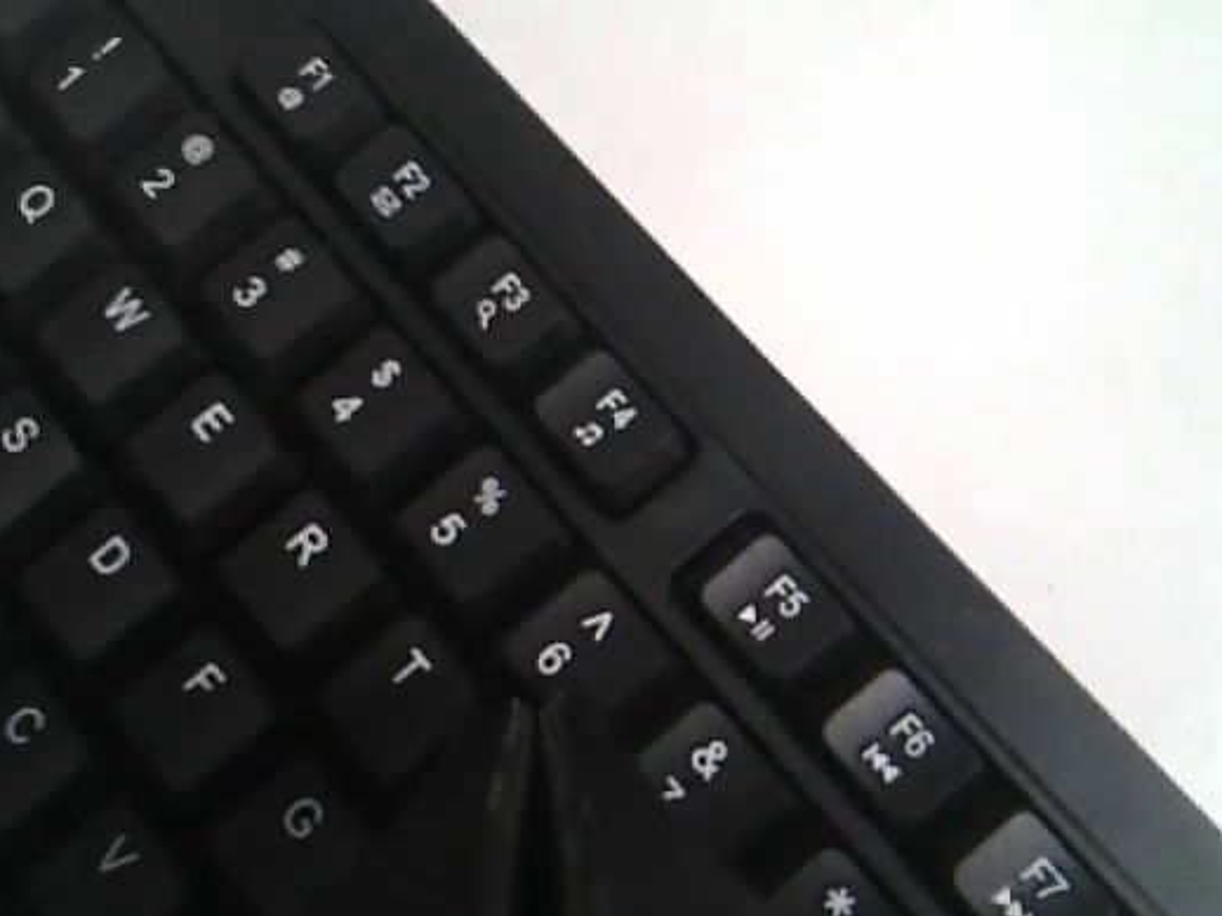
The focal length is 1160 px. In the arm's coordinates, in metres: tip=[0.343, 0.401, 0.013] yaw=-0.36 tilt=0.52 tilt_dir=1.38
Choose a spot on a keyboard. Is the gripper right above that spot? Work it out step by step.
Keyboard: at (246, 417)
Where the gripper would land: (537, 837)
Offset right in the image ≈ -0.036 m
Offset up in the image ≈ 0.047 m
Image right, in the arm's axes = (cos(yaw), sin(yaw)) = (cos(-0.36), sin(-0.36)) = (0.936, -0.352)
Image up, in the arm's axes = (-sin(yaw), cos(yaw)) = (0.352, 0.936)
Move = offset right × image right + offset up × image up = -0.036 × (0.936, -0.352) + 0.047 × (0.352, 0.936) = (-0.017, 0.057) m
Goal = tip + move = (0.343, 0.401) + (-0.017, 0.057) = (0.326, 0.458) m
Length of the move = √((-0.017)² + 0.057²) = 0.059 m
Lined up (within 0.02 m)? 0.059 ≥ 0.02, so no
